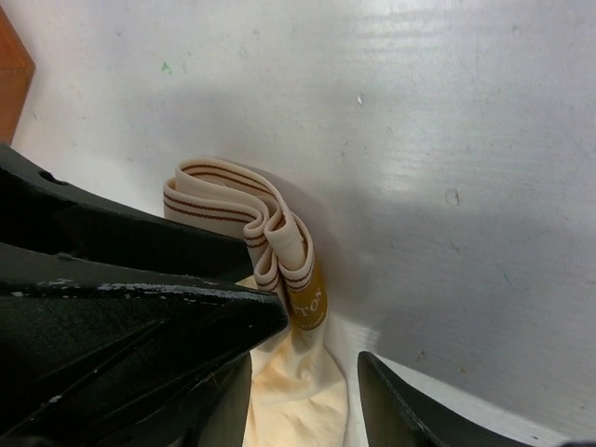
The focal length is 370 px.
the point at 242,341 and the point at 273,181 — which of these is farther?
the point at 273,181

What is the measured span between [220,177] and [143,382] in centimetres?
7.3

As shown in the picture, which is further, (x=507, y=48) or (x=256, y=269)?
(x=256, y=269)

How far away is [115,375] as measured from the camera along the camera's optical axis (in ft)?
0.281

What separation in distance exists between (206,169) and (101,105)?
9.7cm

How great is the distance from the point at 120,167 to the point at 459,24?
18.2 centimetres

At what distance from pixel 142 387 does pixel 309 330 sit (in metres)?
0.059

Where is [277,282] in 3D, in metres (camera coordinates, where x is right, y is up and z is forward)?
(-0.009, -0.017, 0.117)

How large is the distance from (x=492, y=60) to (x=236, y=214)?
81 mm

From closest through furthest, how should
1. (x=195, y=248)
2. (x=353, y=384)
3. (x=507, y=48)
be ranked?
(x=507, y=48), (x=195, y=248), (x=353, y=384)

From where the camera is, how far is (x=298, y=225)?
0.397ft

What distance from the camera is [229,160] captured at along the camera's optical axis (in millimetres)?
146

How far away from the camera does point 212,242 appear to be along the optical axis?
0.111 meters

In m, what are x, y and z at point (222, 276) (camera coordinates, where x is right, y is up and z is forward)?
(-0.026, -0.015, 0.115)

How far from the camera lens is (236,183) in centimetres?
13.3

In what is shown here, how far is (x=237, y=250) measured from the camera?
115mm

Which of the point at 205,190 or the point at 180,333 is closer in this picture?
the point at 180,333

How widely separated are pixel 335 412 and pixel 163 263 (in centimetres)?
9.0

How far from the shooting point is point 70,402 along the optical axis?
0.274 ft

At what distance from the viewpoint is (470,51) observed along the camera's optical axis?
8.4cm

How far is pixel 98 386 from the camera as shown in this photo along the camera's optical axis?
0.278 ft

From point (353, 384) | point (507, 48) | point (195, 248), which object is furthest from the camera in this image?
point (353, 384)

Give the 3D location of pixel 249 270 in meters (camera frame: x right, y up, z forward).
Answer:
(-0.018, -0.013, 0.119)
